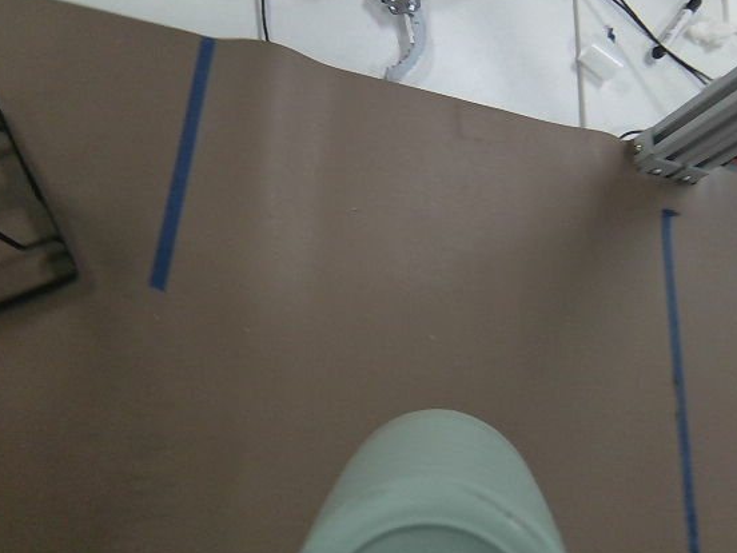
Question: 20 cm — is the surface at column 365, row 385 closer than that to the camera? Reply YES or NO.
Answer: NO

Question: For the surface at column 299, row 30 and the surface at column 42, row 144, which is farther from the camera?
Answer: surface at column 299, row 30

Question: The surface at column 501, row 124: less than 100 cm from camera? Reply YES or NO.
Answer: YES

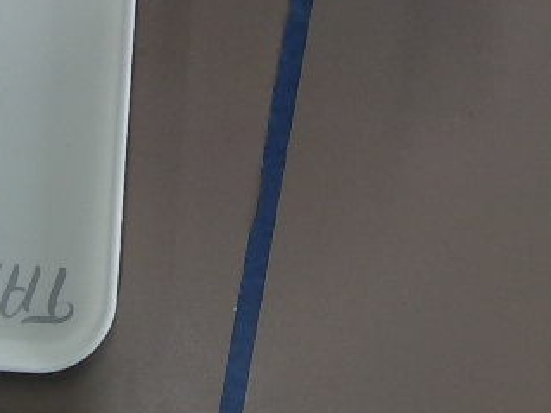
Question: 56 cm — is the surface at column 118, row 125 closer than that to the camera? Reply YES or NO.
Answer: YES

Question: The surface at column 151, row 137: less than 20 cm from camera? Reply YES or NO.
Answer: NO

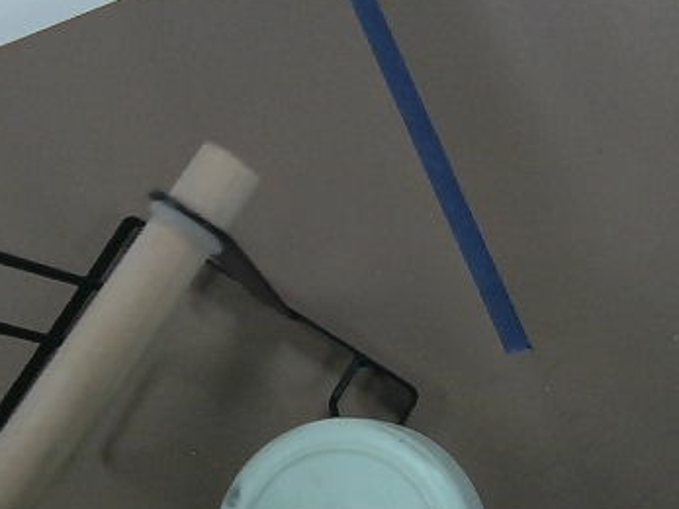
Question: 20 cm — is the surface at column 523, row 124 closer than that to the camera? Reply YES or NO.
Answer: NO

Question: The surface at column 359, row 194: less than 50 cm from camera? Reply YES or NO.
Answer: YES

